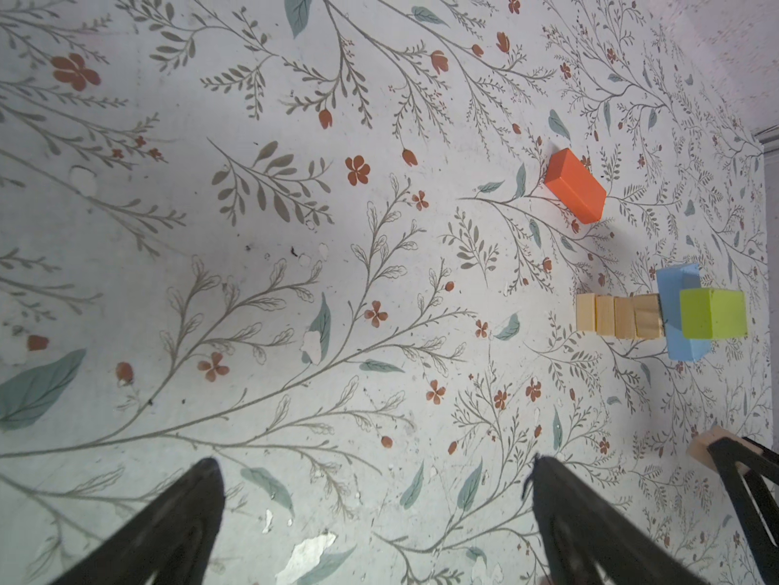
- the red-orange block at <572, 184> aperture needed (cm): 4
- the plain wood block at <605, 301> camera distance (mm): 264
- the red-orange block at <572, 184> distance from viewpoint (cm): 27
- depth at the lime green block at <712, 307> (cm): 20
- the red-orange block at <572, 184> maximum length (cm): 7
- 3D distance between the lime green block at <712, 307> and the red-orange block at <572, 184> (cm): 12
